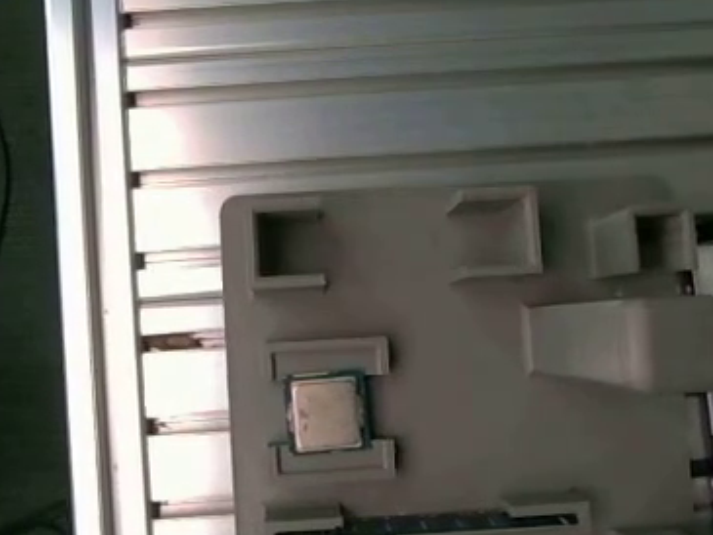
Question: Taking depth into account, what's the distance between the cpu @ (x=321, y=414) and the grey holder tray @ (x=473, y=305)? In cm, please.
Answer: 8.9 centimeters

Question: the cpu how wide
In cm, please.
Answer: 3.7 centimeters

